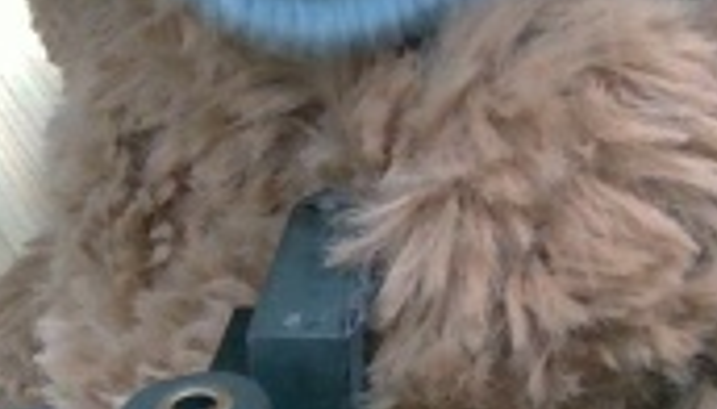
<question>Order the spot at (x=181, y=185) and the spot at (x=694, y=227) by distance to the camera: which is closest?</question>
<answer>spot at (x=694, y=227)</answer>
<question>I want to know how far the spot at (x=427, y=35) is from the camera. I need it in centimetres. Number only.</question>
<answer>8.6</answer>
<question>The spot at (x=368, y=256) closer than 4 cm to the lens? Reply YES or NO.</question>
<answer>NO</answer>
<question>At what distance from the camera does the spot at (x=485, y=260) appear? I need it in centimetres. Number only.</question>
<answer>7.4</answer>
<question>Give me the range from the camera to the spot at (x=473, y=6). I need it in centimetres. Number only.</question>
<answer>8.5</answer>
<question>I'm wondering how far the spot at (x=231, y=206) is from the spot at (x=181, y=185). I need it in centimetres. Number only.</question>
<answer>0.7</answer>
